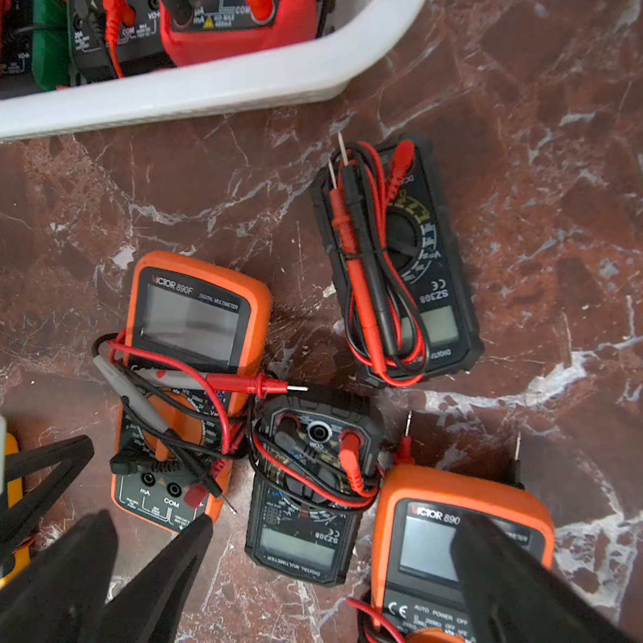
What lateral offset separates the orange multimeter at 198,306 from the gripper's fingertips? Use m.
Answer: 0.048m to the left
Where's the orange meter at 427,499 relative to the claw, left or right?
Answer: right
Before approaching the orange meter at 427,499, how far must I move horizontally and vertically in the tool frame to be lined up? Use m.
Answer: 0.073m to the right / 0.069m down
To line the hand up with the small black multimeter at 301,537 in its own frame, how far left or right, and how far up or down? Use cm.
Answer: 1.1cm to the right / 11.6cm down
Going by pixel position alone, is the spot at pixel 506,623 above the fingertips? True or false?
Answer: false
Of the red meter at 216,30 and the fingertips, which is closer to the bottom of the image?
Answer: the fingertips
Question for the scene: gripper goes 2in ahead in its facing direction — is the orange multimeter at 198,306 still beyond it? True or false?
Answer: true
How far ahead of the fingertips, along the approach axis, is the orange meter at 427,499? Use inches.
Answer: 2.6in
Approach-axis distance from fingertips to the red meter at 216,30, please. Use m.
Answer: 0.144m
